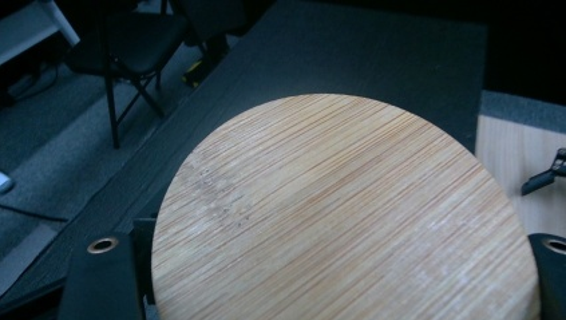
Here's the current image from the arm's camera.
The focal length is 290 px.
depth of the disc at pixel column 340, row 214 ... 6.9 centimetres
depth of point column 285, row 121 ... 8.5 centimetres
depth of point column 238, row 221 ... 6.9 centimetres
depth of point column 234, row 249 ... 6.6 centimetres
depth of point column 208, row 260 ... 6.5 centimetres
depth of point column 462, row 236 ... 6.5 centimetres
